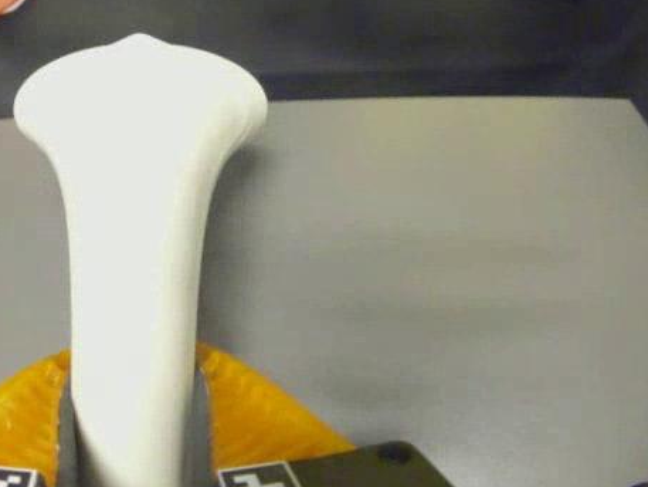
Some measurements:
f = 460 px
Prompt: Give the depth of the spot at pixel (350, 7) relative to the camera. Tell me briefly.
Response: About 48.6 centimeters from the camera.

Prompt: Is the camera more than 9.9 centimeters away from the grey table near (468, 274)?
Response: Yes.

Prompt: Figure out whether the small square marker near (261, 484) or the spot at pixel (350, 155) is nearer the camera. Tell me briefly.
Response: Looks like the small square marker near (261, 484).

